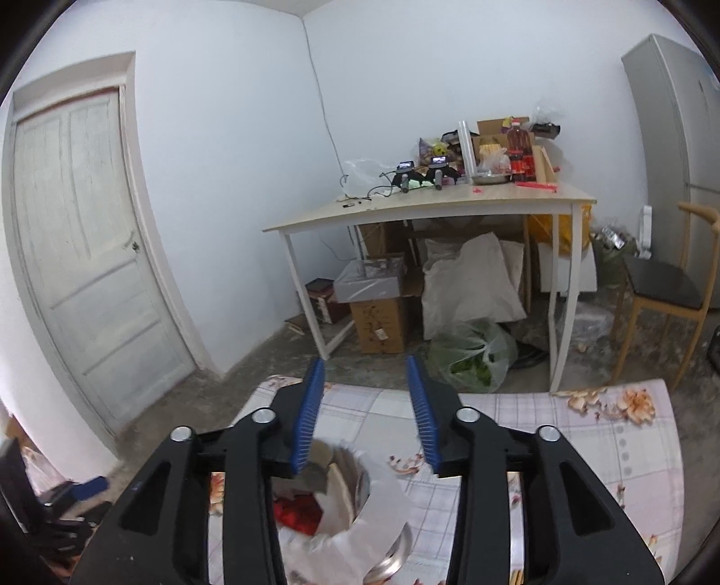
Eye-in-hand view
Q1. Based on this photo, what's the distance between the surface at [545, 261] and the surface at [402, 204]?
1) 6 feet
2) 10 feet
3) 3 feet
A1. 3

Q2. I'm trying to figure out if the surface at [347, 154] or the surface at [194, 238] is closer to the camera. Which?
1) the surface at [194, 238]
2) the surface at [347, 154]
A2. 1

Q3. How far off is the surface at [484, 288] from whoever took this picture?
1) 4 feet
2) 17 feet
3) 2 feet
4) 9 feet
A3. 1

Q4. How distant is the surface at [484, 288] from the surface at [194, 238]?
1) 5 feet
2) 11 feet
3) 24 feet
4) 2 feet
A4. 1

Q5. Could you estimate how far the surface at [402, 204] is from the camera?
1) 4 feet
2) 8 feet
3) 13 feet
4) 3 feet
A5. 4

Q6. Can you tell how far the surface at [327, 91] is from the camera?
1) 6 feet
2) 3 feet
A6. 1

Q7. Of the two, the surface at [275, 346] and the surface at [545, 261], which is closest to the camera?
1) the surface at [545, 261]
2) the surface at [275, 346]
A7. 1

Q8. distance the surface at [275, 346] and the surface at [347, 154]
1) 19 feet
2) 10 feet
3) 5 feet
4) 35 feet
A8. 3

